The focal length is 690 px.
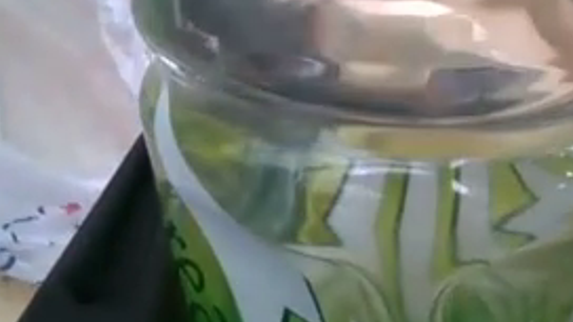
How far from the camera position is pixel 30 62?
420 millimetres

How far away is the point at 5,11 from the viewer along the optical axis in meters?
0.42

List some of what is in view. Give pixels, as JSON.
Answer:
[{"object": "bottle", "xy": [401, 167]}]

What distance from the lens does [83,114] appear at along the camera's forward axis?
16.37 inches

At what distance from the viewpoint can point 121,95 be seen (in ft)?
1.46

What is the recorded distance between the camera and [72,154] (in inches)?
14.78
